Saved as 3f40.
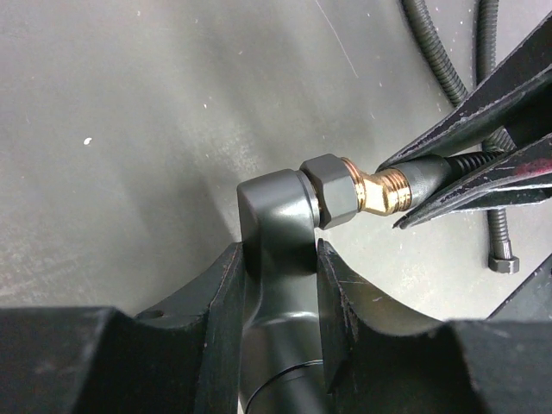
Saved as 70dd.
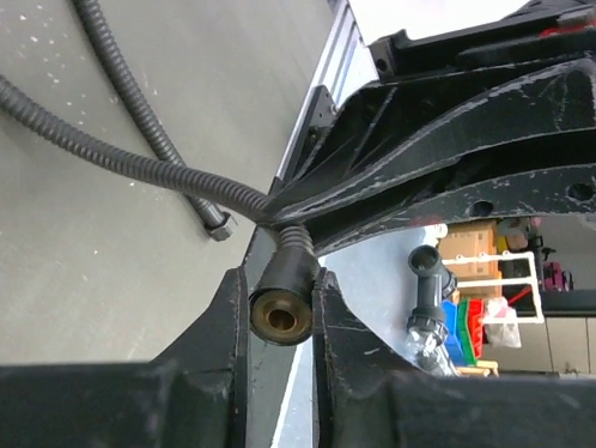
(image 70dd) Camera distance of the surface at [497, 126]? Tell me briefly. Maybe 16 centimeters.
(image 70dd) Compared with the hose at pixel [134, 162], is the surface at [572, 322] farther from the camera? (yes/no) yes
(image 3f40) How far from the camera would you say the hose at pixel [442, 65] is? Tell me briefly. The hose at pixel [442, 65] sits about 27 centimeters away.
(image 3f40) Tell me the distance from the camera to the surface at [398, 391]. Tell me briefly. It's about 4 centimeters away.
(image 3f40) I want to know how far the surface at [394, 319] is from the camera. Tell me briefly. Its depth is about 7 centimeters.
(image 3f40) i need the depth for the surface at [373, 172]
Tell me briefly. Close to 25 centimeters.
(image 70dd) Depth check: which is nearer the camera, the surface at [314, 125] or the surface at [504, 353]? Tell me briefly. The surface at [314, 125] sits closer.
